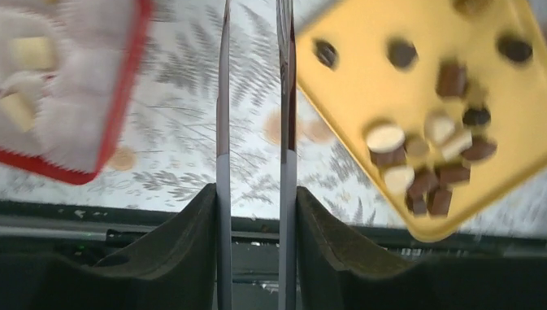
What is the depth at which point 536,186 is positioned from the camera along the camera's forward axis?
0.442 m

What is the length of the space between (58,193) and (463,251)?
505mm

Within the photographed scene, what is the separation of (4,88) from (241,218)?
0.267m

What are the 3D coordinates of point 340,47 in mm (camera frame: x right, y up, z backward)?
(65, 105, -342)

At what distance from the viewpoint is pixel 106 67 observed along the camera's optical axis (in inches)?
12.56

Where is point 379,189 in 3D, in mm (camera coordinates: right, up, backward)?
(120, -38, -399)

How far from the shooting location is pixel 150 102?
345mm

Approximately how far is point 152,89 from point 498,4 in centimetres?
35.0

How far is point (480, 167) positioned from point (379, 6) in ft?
0.752

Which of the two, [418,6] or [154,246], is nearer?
[154,246]

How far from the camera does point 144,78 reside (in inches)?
13.19

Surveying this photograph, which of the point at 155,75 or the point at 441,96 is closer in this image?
the point at 155,75

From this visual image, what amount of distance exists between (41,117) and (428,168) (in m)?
0.407

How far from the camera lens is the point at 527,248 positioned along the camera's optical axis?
0.488 m

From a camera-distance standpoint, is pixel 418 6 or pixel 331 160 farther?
pixel 331 160

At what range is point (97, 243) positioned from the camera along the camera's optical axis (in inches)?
15.77

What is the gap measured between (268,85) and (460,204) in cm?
28.1

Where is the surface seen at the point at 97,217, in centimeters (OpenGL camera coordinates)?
(-20.2, -7.2, -39.6)

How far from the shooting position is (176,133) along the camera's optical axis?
361mm

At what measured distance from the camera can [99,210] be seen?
1.277 feet

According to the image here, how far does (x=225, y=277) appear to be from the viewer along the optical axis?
124mm

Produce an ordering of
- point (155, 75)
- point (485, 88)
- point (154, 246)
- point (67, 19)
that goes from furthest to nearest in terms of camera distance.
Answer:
1. point (485, 88)
2. point (155, 75)
3. point (67, 19)
4. point (154, 246)

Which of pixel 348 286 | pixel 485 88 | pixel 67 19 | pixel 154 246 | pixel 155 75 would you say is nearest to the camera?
pixel 348 286
